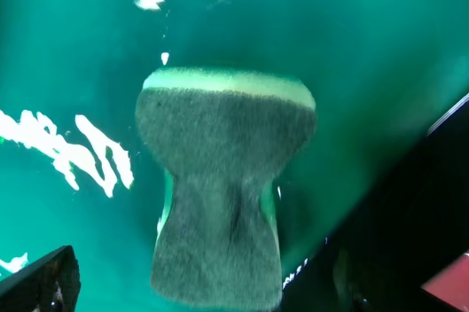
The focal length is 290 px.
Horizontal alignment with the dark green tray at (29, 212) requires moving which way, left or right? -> Left
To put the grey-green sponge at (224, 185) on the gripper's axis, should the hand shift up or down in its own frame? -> Up
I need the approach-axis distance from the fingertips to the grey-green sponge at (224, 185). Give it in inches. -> 0.4 inches
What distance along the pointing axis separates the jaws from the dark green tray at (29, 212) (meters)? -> 0.044 meters
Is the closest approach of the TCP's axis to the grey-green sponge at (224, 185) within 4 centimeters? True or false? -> True
